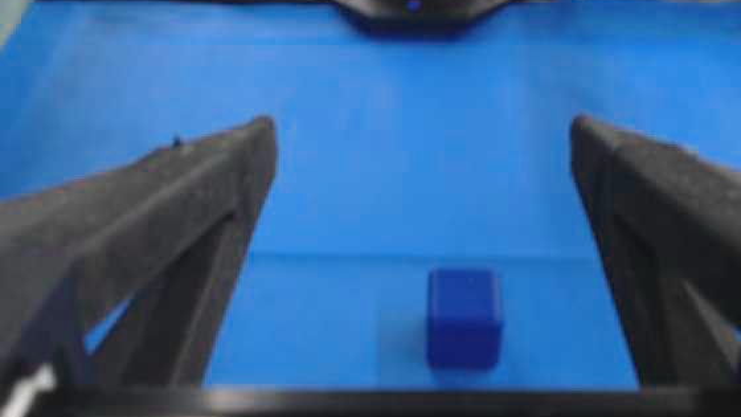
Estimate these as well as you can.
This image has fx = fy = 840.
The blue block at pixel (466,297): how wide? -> 0.038 m
